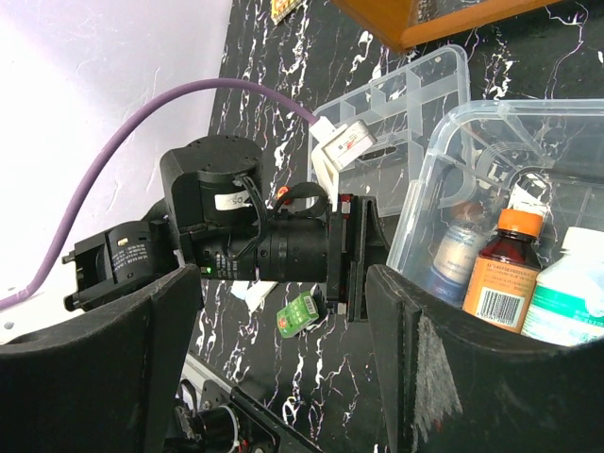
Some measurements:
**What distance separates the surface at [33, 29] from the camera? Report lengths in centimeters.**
58.4 centimeters

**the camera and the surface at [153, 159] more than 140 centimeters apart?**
no

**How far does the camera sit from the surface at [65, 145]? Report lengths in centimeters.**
62.7 centimeters

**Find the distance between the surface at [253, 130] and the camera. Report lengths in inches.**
24.7 inches

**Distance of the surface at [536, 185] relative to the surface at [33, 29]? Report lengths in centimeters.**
73.7 centimeters

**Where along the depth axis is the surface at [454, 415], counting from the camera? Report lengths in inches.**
2.7 inches

